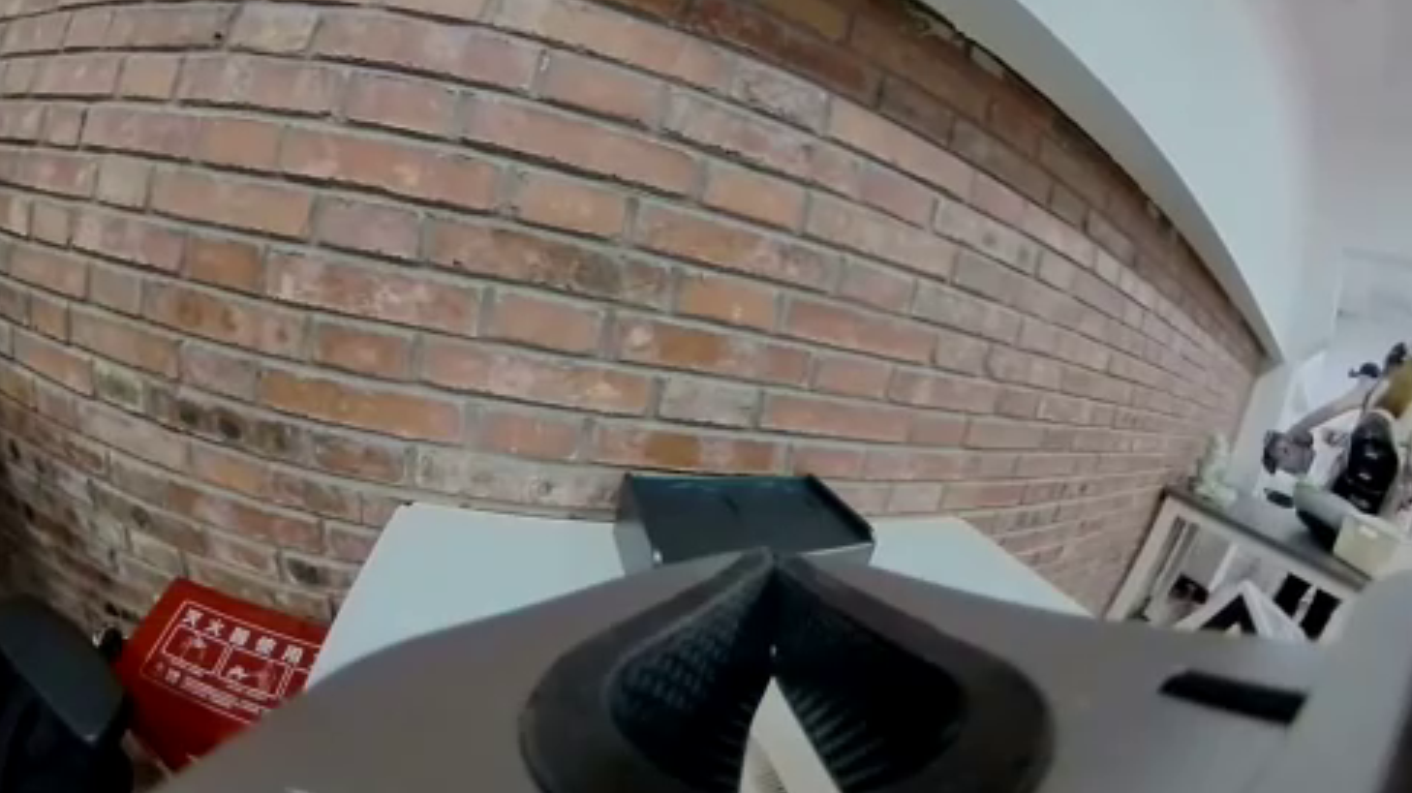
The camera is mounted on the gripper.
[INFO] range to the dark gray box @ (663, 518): 39.3 cm
